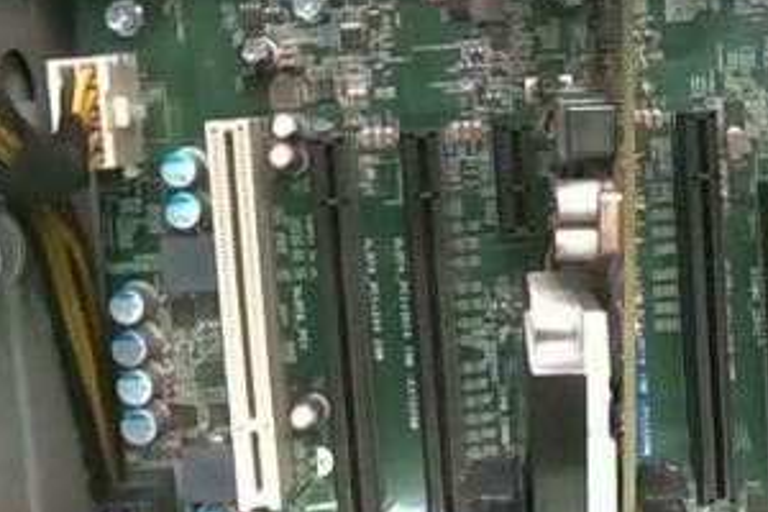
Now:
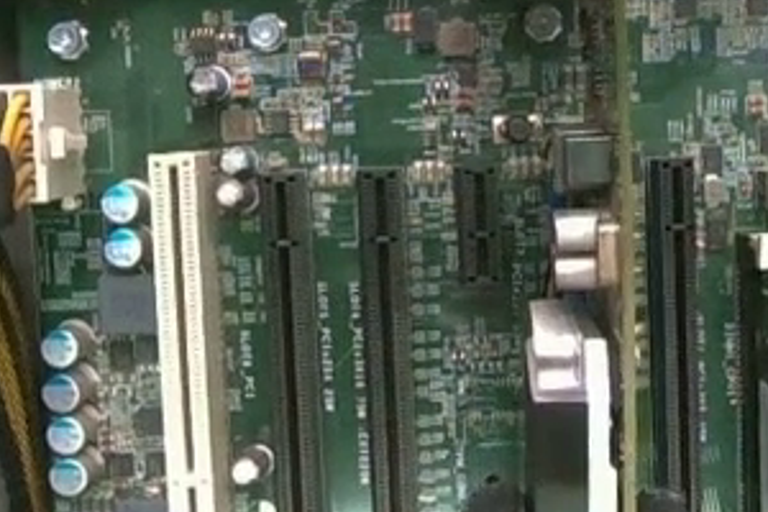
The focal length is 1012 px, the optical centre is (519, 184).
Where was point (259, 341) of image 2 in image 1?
[311, 296]
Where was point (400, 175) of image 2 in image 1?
[440, 135]
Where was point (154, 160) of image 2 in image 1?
[211, 126]
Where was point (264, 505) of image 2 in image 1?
[321, 450]
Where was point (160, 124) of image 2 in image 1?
[211, 94]
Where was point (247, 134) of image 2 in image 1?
[294, 101]
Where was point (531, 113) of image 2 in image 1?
[561, 74]
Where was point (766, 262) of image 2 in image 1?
out of view
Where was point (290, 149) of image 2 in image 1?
[335, 114]
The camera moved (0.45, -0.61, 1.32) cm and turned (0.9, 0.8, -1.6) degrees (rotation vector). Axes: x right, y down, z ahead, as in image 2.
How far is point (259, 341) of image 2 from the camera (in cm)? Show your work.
Match in image 1: (311, 296)
Lens distortion: small
Corrected for the turn = (311, 296) rotated by (-0.9, -0.8, 1.6) degrees = (293, 306)
Parallax in y = 306 - 341 = -35 px
Pixels from centre = 306 - 184 = 122 px
Depth = (focal length * move down - pixels from centre * move ahead) / parallax = (1012 * (-0.61) - 122 * 1.32) / (-35) = (-617.32 - 161.04) / (-35) = -778.36 / (-35) = 22.2 cm
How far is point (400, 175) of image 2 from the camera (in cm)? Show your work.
Match in image 1: (440, 135)
Lens distortion: small
Corrected for the turn = (440, 135) rotated by (-0.9, -0.8, 1.6) degrees = (427, 148)
Parallax in x = 427 - 400 = 27 px
Pixels from centre = 427 - 519 = -92 px
Depth = (focal length * move right - pixels from centre * move ahead) / parallax = (1012 * 0.45 - (-92) * 1.32) / 27 = (455.4 - (-121.44)) / 27 = 576.84 / 27 = 21.4 cm
